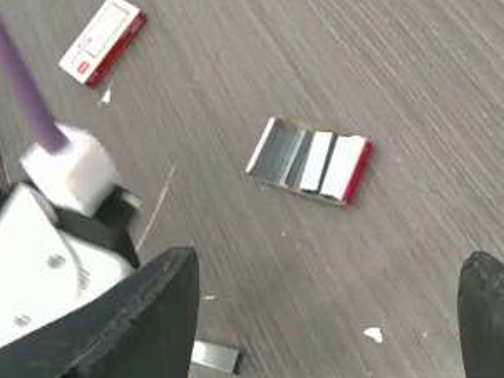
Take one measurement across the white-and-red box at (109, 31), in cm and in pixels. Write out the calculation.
Real size ≈ 6.8 cm
Edges: (75, 77), (131, 4)
Size in the image = sqrt((131 - 75)^2 + (77 - 4)^2) = 92 px
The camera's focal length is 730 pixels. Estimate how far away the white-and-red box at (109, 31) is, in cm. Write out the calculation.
Depth = focal length * real size / size in the image = 730 * 6.8 / 92 = 54.0 cm
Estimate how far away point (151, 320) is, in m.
0.111
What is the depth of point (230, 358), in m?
0.394
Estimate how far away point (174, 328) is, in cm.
12.9
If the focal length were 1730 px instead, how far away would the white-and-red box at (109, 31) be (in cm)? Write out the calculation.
Depth = focal length * real size / size in the image = 1730 * 6.8 / 92 = 127.9 cm
